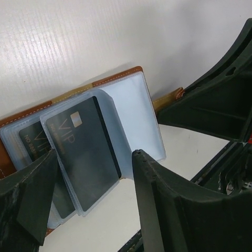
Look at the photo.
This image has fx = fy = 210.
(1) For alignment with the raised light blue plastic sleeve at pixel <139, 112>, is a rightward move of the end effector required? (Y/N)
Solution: Y
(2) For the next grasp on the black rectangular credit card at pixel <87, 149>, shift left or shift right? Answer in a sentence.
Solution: With respect to the fingers, the black rectangular credit card at pixel <87, 149> is located on the left.
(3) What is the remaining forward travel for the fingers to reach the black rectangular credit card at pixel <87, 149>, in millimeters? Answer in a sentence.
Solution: The approach depth from the fingertips to the black rectangular credit card at pixel <87, 149> is about 16 millimeters.
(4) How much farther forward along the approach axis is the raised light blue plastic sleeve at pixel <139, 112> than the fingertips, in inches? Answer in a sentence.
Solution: Ignoring sideways offset, the raised light blue plastic sleeve at pixel <139, 112> is ahead of the fingertips along the approach axis by 2.3 inches.
